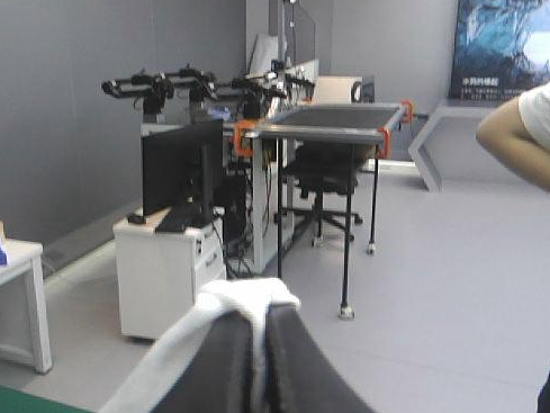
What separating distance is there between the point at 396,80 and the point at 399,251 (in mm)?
2142

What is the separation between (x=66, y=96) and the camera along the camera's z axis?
311.2cm

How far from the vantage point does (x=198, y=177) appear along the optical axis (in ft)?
8.545

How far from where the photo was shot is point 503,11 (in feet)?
14.882

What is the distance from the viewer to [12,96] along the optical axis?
273.9 centimetres

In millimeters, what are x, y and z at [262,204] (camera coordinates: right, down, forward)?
(-71, -13, 3175)

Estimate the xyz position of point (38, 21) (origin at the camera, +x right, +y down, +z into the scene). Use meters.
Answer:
(-1.227, -0.959, 2.831)

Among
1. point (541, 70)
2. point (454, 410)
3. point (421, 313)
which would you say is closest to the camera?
point (454, 410)

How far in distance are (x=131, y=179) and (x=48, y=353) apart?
5.788ft

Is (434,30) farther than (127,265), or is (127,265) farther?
(434,30)

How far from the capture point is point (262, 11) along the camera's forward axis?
5.392 meters

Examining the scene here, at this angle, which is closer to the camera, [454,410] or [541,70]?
[454,410]

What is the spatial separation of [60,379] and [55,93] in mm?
1586

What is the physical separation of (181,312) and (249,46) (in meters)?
3.738

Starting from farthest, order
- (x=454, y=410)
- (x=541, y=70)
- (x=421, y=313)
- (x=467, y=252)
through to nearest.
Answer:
(x=541, y=70) > (x=467, y=252) > (x=421, y=313) > (x=454, y=410)

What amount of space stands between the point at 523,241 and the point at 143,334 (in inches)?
101.99

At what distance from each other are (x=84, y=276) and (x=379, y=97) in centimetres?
324.4

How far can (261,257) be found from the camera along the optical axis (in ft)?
10.290

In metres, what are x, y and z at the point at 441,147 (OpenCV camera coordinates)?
(1.448, -0.512, 4.938)

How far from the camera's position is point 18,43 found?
2.719 meters

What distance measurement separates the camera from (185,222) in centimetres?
240.7

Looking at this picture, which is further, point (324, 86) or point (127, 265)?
point (324, 86)

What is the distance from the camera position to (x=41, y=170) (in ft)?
9.856
